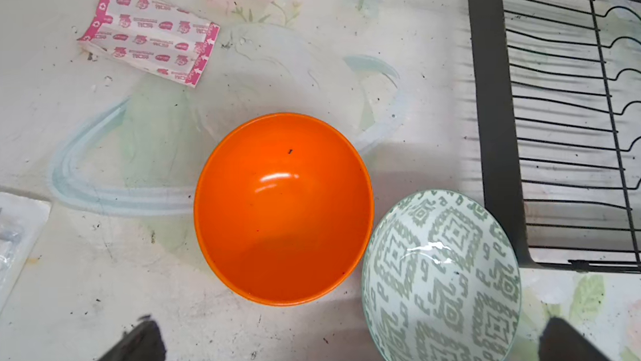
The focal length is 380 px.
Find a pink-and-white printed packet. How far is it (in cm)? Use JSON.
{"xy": [160, 39], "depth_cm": 30.8}
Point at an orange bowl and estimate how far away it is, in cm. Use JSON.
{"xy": [282, 200], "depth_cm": 29.6}
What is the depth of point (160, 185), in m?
0.28
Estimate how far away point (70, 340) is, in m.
0.24
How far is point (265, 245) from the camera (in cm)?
28.0
